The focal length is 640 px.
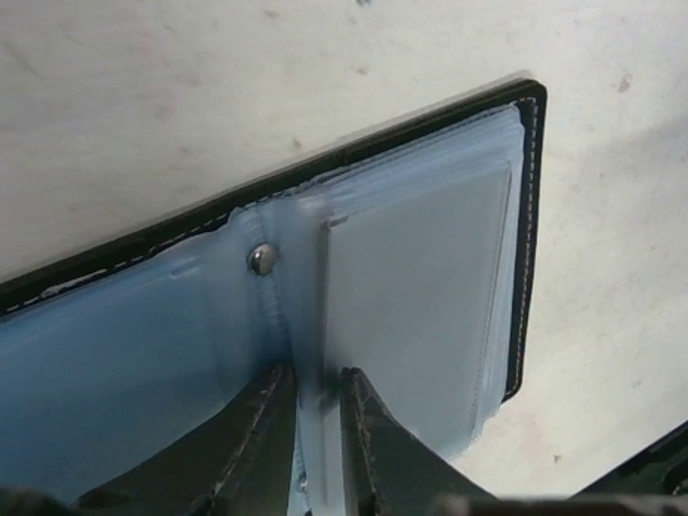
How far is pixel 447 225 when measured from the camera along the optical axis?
15.5 centimetres

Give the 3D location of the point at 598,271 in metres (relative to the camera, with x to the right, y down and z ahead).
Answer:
(0.086, 0.005, 0.218)

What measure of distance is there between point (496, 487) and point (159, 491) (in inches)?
7.86

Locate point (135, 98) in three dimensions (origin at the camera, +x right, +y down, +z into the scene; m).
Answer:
(-0.035, -0.026, 0.107)

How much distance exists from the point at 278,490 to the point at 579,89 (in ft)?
0.415

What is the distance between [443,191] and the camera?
0.492ft

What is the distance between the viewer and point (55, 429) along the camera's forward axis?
114 mm

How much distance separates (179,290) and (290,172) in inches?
1.27

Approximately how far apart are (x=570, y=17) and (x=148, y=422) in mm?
134

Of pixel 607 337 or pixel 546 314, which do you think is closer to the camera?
pixel 546 314

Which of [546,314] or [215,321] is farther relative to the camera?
[546,314]

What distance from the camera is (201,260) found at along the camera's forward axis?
12.2cm

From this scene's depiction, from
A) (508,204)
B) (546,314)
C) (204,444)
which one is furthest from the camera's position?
(546,314)

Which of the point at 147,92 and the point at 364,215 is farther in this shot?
the point at 364,215

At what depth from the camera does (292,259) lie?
0.429 feet

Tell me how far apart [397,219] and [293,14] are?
4.8 centimetres

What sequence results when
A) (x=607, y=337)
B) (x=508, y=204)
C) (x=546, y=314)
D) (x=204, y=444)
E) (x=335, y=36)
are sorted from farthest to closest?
(x=607, y=337), (x=546, y=314), (x=508, y=204), (x=335, y=36), (x=204, y=444)

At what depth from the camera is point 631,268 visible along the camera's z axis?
229 mm

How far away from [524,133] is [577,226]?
4.8cm

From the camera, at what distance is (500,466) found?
239 millimetres

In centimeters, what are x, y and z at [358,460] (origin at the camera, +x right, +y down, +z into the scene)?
(0.2, 2.9, 9.0)

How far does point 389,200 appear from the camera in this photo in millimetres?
139

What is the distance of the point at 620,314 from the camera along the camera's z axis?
0.788 ft
